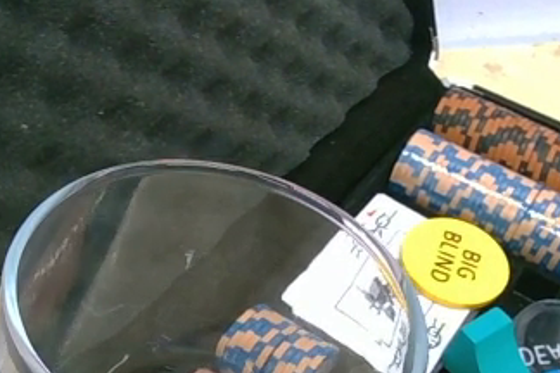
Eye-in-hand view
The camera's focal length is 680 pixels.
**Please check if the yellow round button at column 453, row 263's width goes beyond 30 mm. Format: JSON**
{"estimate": true}

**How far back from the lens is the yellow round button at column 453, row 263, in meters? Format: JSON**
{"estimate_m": 0.312}

